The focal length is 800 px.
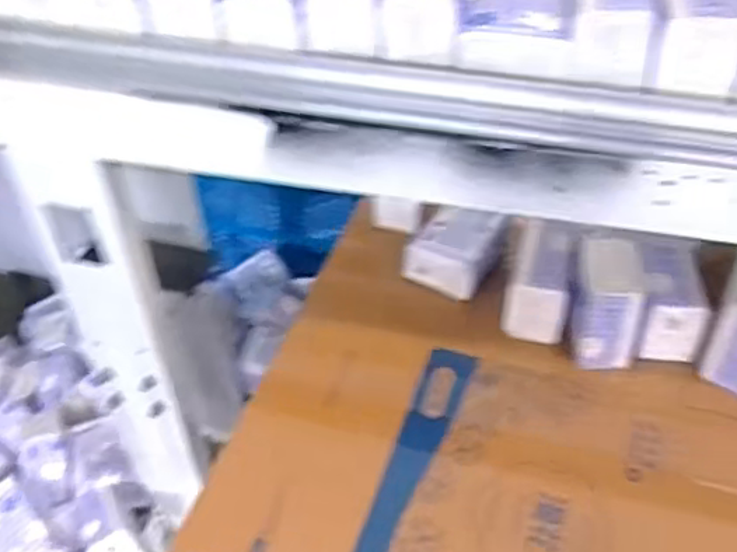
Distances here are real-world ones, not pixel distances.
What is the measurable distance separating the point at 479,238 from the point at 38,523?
77.5 cm

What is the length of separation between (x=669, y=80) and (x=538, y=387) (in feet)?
1.279

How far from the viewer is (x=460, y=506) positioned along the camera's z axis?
2.656ft

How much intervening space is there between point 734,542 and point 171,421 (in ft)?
2.249

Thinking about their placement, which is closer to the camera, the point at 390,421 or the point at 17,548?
the point at 390,421

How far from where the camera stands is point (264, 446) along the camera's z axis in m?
0.846

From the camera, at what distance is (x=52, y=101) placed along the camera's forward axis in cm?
84.6

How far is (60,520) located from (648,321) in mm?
890

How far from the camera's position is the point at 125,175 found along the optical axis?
0.925 metres

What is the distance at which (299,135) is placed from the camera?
0.700m

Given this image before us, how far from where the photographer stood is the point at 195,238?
100.7cm

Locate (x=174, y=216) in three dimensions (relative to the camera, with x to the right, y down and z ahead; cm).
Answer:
(-23.6, -7.3, 98.4)

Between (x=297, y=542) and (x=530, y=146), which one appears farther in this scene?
(x=297, y=542)

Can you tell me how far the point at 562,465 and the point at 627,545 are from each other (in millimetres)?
96

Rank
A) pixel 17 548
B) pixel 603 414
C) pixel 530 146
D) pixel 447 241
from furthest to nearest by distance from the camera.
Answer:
pixel 17 548, pixel 447 241, pixel 603 414, pixel 530 146

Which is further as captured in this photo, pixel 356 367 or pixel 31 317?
pixel 31 317

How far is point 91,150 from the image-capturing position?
88.7 cm

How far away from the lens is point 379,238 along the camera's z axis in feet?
3.541

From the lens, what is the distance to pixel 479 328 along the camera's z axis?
97.4 cm

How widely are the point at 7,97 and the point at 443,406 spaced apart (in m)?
0.554

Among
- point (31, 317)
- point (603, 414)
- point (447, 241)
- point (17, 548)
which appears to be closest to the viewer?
point (603, 414)

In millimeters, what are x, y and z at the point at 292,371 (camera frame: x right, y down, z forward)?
(-86, 108, 908)

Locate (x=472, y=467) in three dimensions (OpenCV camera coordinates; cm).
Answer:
(10.8, 19.8, 83.3)
